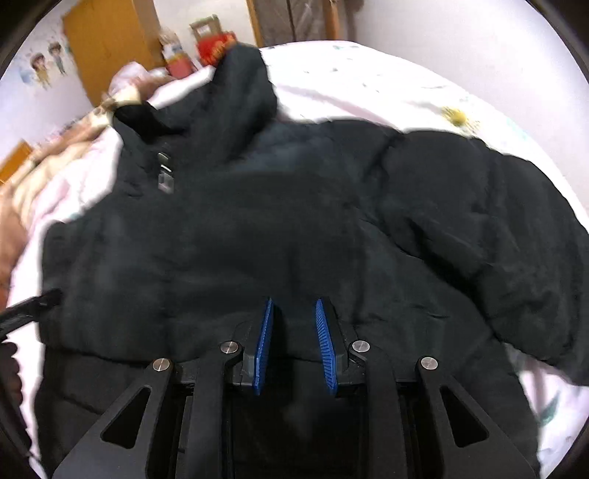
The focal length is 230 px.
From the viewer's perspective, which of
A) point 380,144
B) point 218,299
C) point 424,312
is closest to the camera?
point 424,312

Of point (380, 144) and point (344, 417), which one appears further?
point (380, 144)

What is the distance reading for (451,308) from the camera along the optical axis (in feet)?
0.338

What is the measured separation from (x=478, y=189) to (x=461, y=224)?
3.8 cm

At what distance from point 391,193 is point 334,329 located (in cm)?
9.8

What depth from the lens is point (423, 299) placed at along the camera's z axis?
0.360ft

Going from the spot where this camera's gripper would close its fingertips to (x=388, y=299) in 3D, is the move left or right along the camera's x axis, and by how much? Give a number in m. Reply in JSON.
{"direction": "right", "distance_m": 0.051}

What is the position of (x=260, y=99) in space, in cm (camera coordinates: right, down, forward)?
(-3.4, -15.7, 20.2)

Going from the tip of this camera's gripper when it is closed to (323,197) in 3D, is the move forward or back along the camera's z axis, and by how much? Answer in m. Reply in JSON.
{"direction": "forward", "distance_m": 0.026}

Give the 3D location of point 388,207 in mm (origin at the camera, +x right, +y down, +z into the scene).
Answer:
(62, -26, 136)

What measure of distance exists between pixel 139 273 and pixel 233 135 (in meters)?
0.153

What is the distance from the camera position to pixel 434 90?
0.748 feet

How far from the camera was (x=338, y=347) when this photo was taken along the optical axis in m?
0.078

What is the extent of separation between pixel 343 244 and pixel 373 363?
0.257 feet

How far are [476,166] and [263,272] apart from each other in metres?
0.175

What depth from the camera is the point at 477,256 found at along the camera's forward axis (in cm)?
9.4

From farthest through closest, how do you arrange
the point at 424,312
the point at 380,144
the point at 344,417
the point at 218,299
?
the point at 380,144 → the point at 218,299 → the point at 424,312 → the point at 344,417

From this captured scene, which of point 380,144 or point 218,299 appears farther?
point 380,144

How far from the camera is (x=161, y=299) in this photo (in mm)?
134

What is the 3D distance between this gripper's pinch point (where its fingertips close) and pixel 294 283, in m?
0.016

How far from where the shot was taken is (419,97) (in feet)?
0.726

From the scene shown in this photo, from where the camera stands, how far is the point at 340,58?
0.407m

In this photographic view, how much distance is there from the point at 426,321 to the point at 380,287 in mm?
33

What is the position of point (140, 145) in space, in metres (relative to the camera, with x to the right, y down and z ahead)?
(-0.202, -0.137, 0.231)

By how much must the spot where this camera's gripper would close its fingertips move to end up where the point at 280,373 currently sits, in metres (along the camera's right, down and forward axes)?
(-0.007, 0.026, -0.027)

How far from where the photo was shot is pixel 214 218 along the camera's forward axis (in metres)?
0.160
